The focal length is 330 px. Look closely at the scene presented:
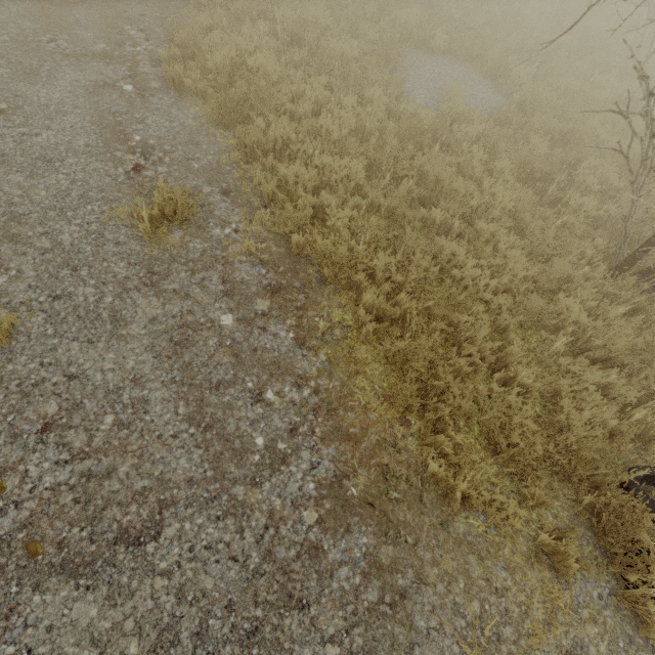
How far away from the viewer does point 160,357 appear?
3.46 m

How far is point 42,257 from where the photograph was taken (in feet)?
12.4

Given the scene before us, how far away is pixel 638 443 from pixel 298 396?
405 centimetres

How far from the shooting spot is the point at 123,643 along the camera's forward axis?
2363mm

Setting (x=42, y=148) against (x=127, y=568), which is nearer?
(x=127, y=568)

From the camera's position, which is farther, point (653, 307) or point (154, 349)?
point (653, 307)

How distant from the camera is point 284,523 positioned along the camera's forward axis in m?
2.93

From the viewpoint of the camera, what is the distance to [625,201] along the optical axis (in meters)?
5.81

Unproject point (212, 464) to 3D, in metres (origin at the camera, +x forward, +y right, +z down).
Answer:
(3.06, -1.08, 1.28)

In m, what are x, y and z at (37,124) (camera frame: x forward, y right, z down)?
(4.83, -4.28, -3.00)

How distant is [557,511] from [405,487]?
1543mm

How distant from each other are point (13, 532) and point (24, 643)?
75cm

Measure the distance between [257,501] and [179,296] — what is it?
2.41 m

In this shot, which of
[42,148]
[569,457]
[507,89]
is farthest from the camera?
[507,89]

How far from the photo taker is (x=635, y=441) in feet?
12.7

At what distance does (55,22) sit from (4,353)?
23.3 ft

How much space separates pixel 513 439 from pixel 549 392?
114cm

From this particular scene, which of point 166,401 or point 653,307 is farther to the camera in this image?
point 653,307

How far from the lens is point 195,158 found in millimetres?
5090

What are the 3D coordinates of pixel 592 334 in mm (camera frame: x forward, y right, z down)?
(4270, 3449, 87)

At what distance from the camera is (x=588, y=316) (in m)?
4.74

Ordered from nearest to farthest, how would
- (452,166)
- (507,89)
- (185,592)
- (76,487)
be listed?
1. (185,592)
2. (76,487)
3. (452,166)
4. (507,89)

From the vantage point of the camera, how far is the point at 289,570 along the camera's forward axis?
2.74 m
